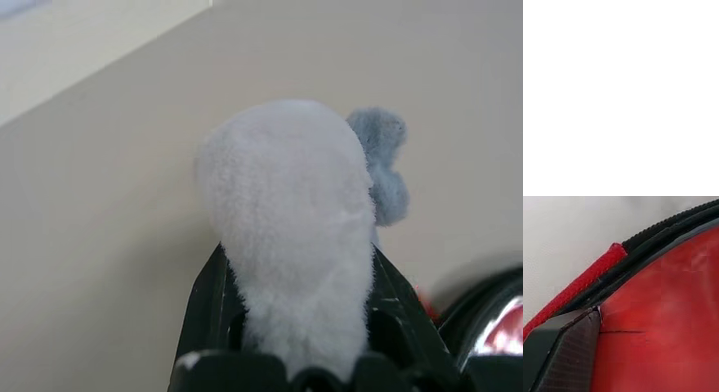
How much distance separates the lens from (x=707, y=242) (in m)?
0.110

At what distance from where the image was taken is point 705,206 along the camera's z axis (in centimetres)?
11.5

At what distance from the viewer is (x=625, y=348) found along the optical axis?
10.0 cm

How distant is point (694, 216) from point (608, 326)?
0.141ft

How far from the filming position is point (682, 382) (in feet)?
0.313

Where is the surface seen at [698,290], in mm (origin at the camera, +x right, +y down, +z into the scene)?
(22, -1, 104)

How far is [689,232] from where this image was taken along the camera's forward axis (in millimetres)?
112

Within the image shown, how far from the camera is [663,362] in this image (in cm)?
9.8

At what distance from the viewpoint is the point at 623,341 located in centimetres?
10.1

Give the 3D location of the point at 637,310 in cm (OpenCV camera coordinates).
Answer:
(0.5, 0.5, 10.4)

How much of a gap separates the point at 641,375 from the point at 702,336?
1.9 centimetres

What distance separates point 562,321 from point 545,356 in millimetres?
16

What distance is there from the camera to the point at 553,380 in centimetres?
7.3

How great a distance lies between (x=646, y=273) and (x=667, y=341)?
2.1 cm

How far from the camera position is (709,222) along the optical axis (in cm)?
11.3

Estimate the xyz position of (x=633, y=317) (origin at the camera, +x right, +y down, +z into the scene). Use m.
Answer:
(0.004, 0.006, 0.103)
